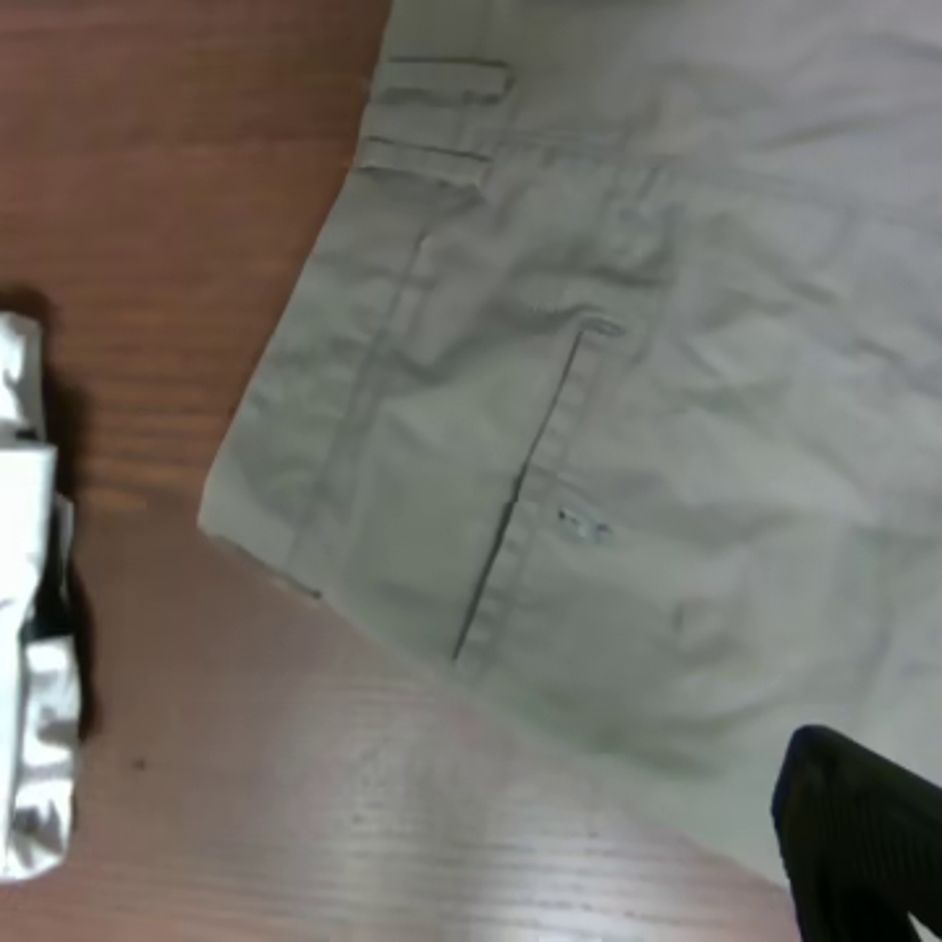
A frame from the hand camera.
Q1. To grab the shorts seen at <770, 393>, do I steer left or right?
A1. right

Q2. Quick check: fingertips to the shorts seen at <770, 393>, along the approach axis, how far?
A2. 22.6 centimeters

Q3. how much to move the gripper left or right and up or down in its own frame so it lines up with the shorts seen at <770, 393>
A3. right 15.4 centimeters, down 4.1 centimeters

